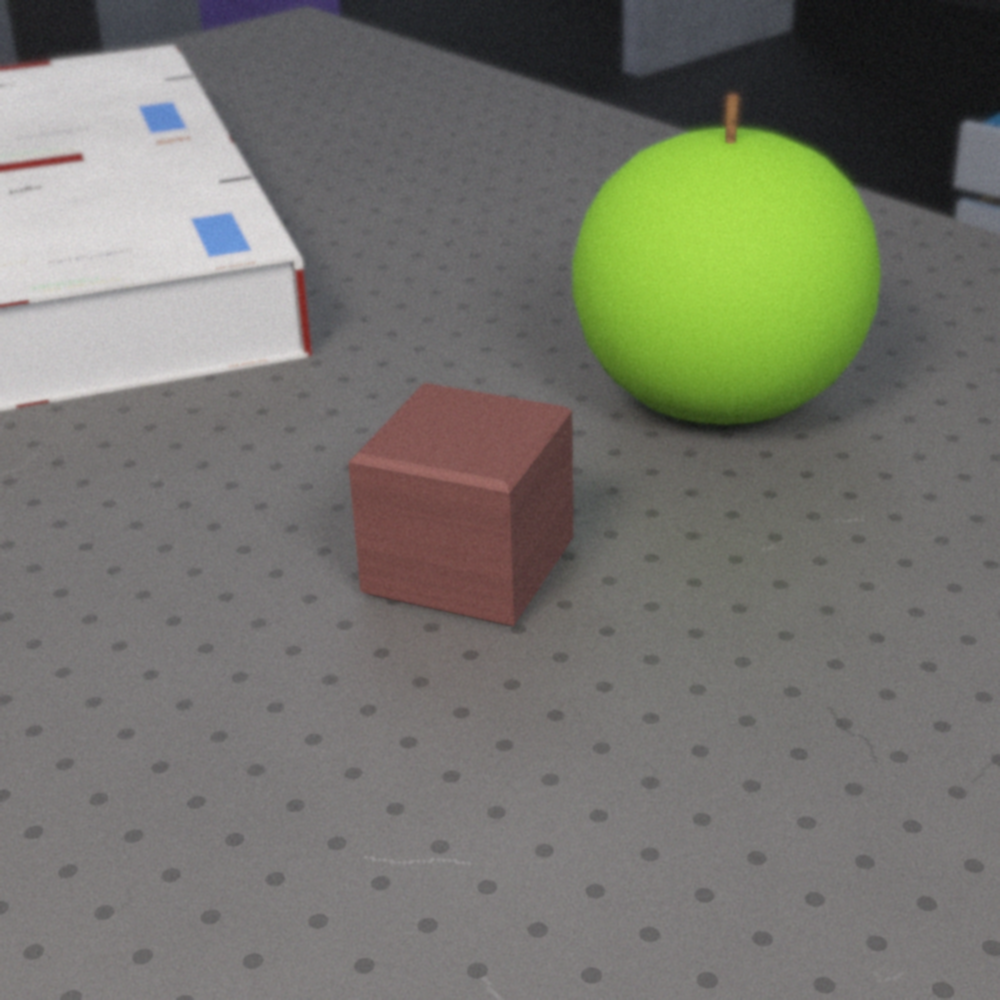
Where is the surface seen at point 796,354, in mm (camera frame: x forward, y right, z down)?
(344, 63, -31)

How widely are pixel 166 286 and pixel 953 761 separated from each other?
0.716ft

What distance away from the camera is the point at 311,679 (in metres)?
0.300

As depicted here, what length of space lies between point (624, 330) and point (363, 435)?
0.068 m

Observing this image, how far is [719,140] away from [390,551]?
0.390ft

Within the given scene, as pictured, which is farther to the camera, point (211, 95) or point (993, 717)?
point (211, 95)

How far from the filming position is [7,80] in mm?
526

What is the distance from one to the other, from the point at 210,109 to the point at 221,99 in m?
0.100

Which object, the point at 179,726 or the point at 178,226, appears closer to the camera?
the point at 179,726

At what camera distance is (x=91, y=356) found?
39.6cm

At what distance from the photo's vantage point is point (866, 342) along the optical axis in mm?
409

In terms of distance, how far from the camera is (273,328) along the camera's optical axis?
0.407 meters

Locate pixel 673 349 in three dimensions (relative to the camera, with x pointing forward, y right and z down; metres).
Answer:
(0.344, 0.037, -0.032)

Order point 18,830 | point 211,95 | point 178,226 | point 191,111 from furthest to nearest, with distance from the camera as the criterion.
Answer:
point 211,95, point 191,111, point 178,226, point 18,830

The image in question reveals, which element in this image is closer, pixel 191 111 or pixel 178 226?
pixel 178 226

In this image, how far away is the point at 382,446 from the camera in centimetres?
30.7

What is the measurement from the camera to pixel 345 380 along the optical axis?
0.401m

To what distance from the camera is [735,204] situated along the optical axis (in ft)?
1.106

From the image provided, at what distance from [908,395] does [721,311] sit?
71 mm

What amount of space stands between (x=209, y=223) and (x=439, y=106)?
0.180 m

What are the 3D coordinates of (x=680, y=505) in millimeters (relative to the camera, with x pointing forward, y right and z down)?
(347, 39, 1)

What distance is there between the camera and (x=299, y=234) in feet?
1.576

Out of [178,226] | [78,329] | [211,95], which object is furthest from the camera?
[211,95]
